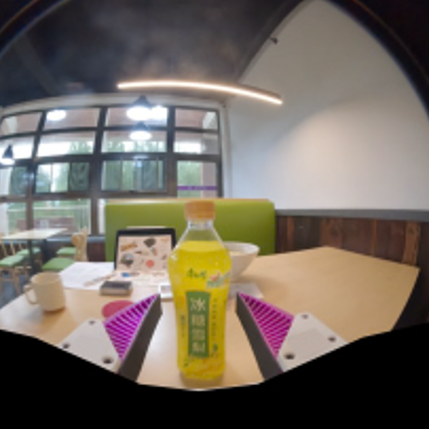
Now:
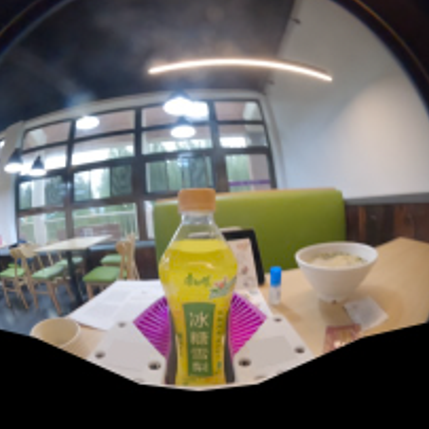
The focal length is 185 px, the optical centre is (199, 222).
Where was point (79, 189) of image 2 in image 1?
[40, 180]
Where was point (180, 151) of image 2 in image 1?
[136, 152]
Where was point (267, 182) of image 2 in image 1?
[214, 189]
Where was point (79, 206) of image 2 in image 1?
[39, 197]
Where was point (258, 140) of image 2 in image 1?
[212, 148]
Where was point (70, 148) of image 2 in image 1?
[38, 140]
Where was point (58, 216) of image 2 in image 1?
[18, 206]
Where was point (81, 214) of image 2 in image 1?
[39, 206]
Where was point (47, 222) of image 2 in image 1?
[9, 212]
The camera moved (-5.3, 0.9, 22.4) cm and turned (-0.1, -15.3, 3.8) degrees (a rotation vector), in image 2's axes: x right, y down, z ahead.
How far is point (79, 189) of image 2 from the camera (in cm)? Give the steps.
In image 1: (40, 180)
Lens distortion: too large to triangulate
Depth ≈ 268.2 cm
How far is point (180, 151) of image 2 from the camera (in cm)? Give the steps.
In image 1: (136, 152)
Lens distortion: too large to triangulate
Depth ≈ 284.1 cm
